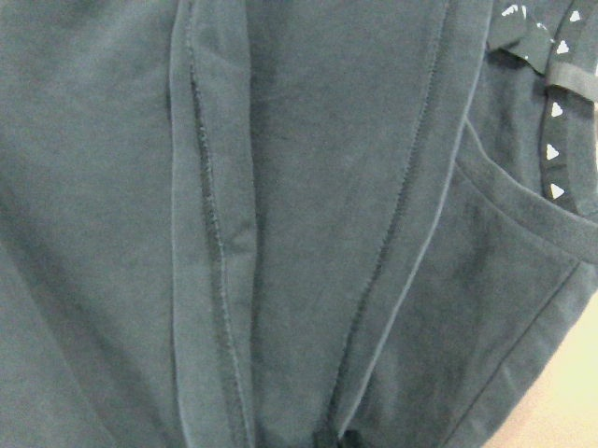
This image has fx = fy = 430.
Give me the range from the camera to the spot at column 350, row 359.

17.9 cm.

What's the distance to the spot at column 343, row 355 from the camera position?

18.0 cm.

Tell me the distance from the viewpoint to the spot at column 462, row 175.

19.8 cm.

Checking: how far is the spot at column 234, row 382 from my camera right now?

17.3 cm.

Is the spot at column 49, row 248 at less than 50 cm from the camera? (Y/N)

Y.

In this image, is the spot at column 143, row 234 over 37 cm away from the camera? (Y/N)

N.

please estimate depth for the spot at column 9, row 75

20.9 cm.

